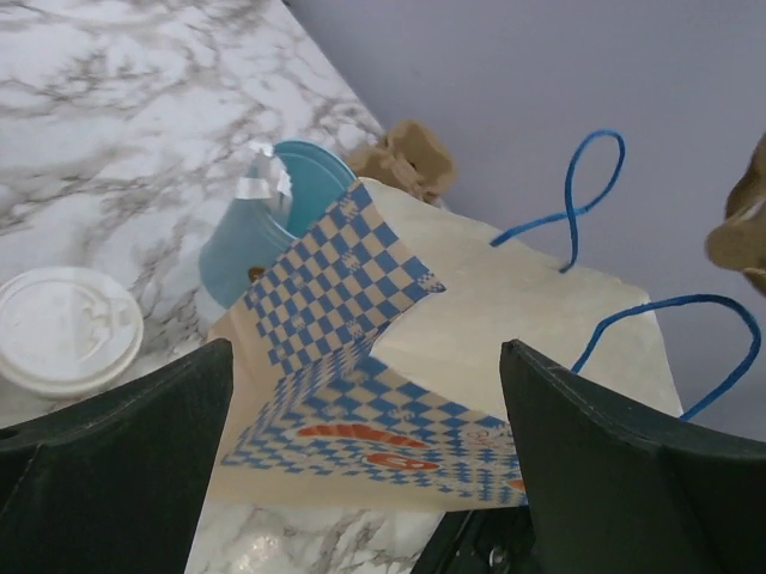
### If someone said the taller light-blue cup is to the right of the white lid in this photo, would they be right?
(a) yes
(b) no
a

### If one arm comes in from the left edge of the photo and another from the right, which arm is nearer to the white lid, right or left?
(a) left
(b) right
a

### If the camera pans steadily, which direction, right or left, keeps the taller light-blue cup in view the longest?
(a) left
(b) right
a

